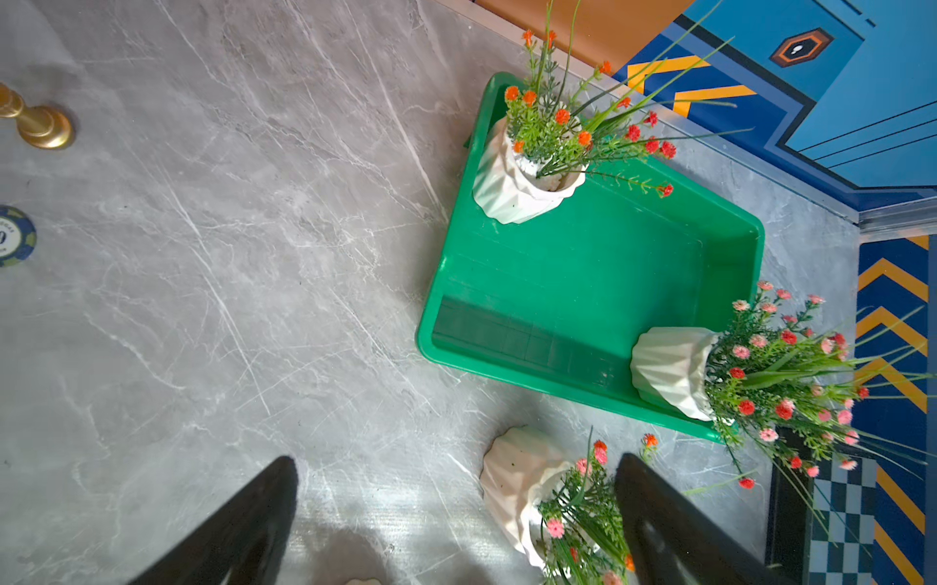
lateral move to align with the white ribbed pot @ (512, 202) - 4.8 cm to the right
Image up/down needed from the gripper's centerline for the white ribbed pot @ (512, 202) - Up
